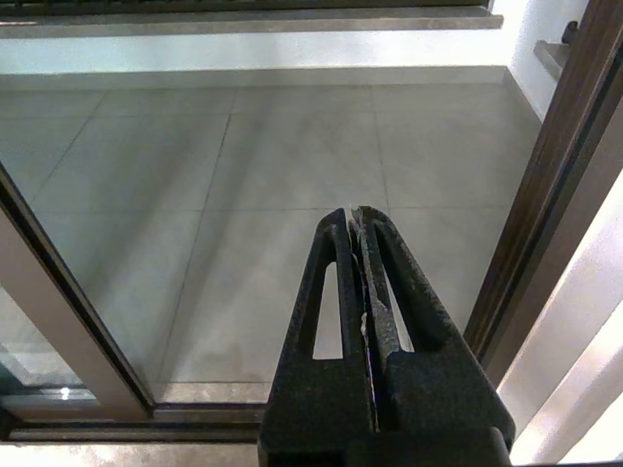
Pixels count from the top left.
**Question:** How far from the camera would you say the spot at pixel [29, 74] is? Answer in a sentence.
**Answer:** Measured from the camera, the spot at pixel [29, 74] is 194.4 cm away.

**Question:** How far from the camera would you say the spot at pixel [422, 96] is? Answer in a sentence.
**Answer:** Measured from the camera, the spot at pixel [422, 96] is 176.7 cm away.

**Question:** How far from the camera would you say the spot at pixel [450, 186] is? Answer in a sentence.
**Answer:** Measured from the camera, the spot at pixel [450, 186] is 142.3 cm away.

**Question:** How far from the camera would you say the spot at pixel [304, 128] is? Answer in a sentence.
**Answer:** Measured from the camera, the spot at pixel [304, 128] is 165.5 cm away.

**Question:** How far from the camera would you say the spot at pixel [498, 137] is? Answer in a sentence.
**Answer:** Measured from the camera, the spot at pixel [498, 137] is 157.9 cm away.

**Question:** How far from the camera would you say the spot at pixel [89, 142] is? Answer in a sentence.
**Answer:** Measured from the camera, the spot at pixel [89, 142] is 164.6 cm away.

